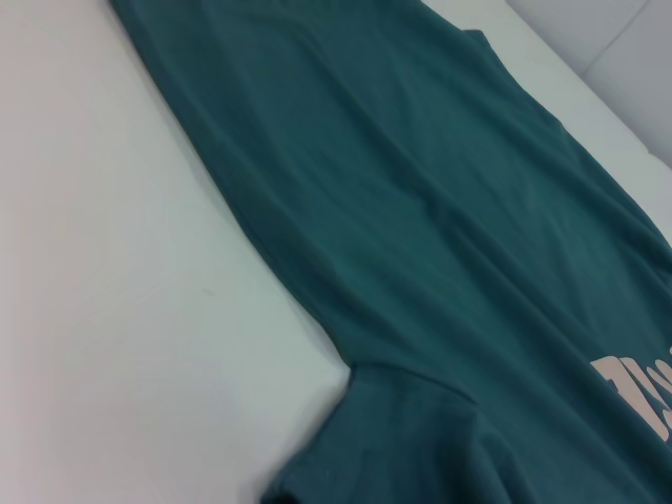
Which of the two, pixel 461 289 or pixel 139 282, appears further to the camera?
pixel 461 289

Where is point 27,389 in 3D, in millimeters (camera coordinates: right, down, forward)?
(-84, 37, 181)

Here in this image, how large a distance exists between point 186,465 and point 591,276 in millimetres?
353

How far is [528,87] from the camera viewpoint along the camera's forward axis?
0.769 metres

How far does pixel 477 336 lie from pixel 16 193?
0.212 metres

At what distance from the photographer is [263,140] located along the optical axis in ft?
1.107

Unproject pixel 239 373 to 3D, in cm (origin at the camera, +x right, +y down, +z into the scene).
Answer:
(-3.1, 4.1, 22.5)

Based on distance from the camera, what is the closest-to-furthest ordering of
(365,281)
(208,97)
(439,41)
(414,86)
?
(365,281) → (208,97) → (414,86) → (439,41)

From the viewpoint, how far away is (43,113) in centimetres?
26.4

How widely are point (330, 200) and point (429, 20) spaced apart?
14.23 inches

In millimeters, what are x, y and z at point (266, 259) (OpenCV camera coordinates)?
(-27, 1, 275)

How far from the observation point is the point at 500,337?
0.330 meters

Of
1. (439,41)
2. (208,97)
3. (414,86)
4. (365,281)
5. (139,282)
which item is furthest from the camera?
(439,41)

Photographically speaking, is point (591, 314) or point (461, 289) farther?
point (591, 314)

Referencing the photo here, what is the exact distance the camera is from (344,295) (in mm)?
279

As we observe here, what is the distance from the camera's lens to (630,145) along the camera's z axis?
861 mm

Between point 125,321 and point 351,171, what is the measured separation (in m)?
0.189

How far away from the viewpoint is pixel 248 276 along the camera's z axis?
263 mm

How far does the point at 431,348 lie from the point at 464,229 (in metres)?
0.128

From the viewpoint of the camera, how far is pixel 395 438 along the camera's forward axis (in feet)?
0.775

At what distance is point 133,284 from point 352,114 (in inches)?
9.47

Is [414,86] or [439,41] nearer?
[414,86]

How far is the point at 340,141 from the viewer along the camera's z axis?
1.280ft
